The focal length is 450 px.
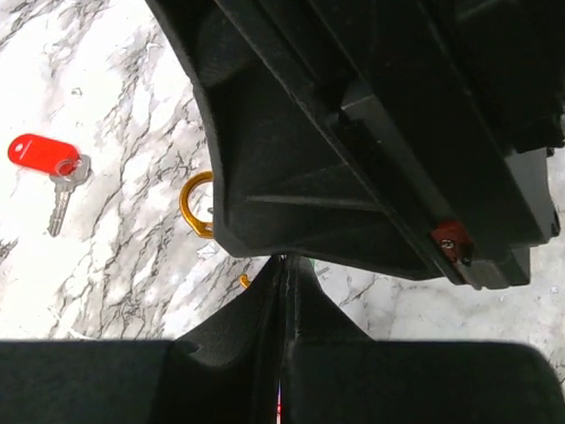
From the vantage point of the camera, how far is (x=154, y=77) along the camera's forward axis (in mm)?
298

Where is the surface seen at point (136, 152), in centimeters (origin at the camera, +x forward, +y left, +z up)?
(28.1, 9.0, 3.7)

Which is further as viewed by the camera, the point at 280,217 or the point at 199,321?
the point at 199,321

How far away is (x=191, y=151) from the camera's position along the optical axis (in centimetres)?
27.8

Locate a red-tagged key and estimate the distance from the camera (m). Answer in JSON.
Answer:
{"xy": [43, 154], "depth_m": 0.285}

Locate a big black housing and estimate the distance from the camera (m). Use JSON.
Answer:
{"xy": [395, 101], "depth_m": 0.054}

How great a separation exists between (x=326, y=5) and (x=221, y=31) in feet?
0.10

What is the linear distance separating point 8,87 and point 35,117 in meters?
0.03

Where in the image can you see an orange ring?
(193,205)

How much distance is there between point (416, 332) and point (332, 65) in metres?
0.20

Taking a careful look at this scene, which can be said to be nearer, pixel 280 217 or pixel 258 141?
pixel 258 141

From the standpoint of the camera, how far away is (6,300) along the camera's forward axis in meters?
0.26

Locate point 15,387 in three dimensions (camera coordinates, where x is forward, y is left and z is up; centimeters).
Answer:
(3.2, 1.9, -1.2)

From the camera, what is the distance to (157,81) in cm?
29.7

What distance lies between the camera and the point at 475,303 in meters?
0.23

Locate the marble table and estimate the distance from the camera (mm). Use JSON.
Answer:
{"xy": [77, 44], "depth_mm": 314}

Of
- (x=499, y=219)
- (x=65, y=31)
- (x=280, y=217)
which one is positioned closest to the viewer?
(x=499, y=219)

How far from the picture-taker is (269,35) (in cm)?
6.2

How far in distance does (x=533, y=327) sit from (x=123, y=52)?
30.4 centimetres

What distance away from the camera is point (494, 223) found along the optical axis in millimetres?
64

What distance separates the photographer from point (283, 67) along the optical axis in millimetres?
65
